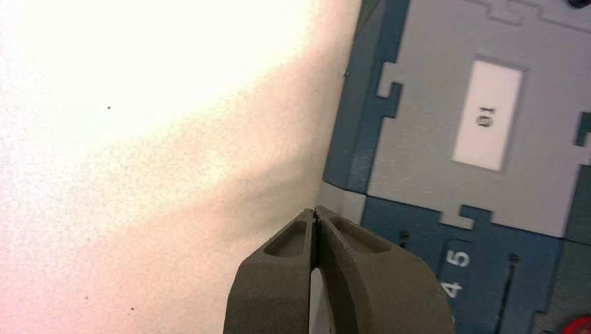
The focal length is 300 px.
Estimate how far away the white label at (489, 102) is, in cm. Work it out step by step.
Physical size ≈ 4.8 cm
Edge pixels: (476, 165), (498, 65)
Size in the image = sqrt((498 - 476)^2 + (165 - 65)^2) = 102 px
Distance from the camera = focal length * physical size / size in the image = 300 * 4.8 / 102 = 14.1 cm
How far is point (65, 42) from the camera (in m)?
0.206
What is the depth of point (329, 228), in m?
0.111
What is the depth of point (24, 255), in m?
0.208
